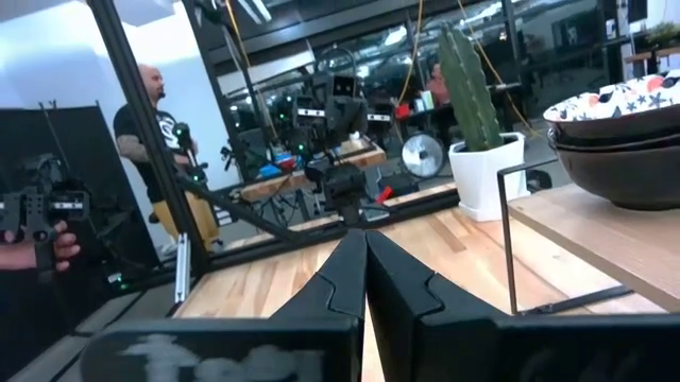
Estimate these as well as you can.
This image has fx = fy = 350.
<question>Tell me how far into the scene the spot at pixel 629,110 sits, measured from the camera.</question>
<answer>It's about 28.2 centimetres away.</answer>
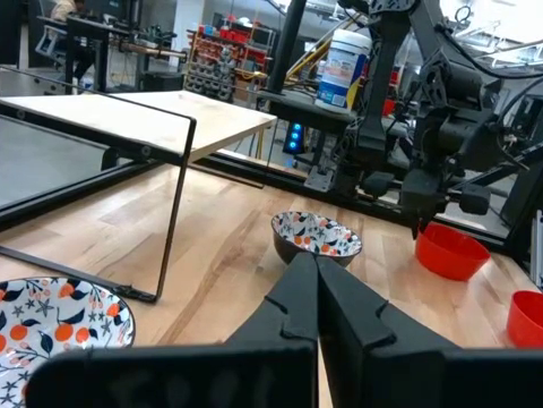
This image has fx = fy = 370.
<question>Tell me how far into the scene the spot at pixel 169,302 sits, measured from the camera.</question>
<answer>It's about 45.7 centimetres away.</answer>
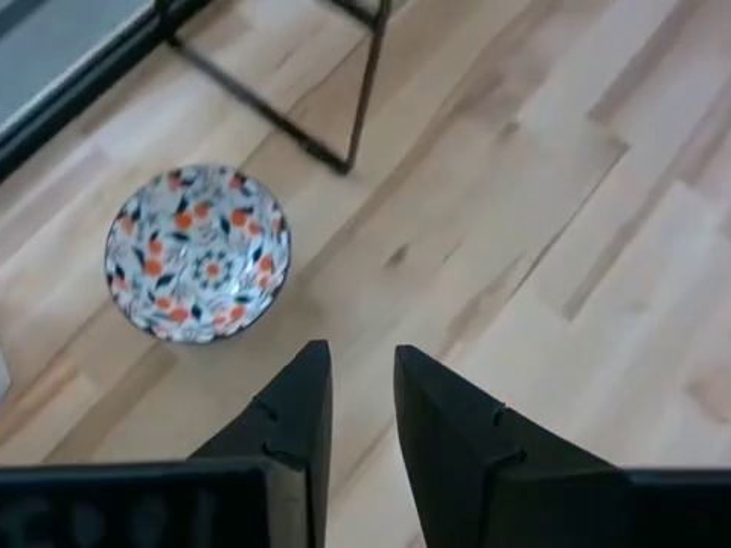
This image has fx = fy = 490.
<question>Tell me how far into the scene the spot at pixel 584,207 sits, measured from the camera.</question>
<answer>It's about 40.5 centimetres away.</answer>
